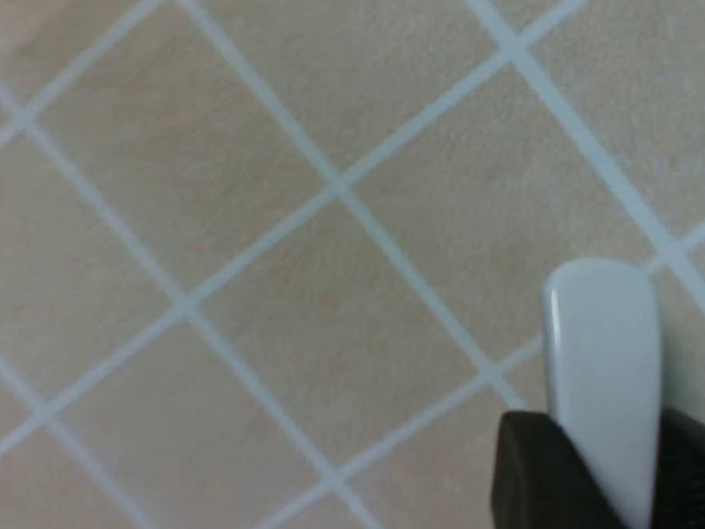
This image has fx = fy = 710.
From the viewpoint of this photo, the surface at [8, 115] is 13.9 centimetres away.
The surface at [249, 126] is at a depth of 13.6 centimetres.
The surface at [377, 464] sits 14.3 centimetres from the camera.
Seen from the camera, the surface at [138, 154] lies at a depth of 13.8 centimetres.
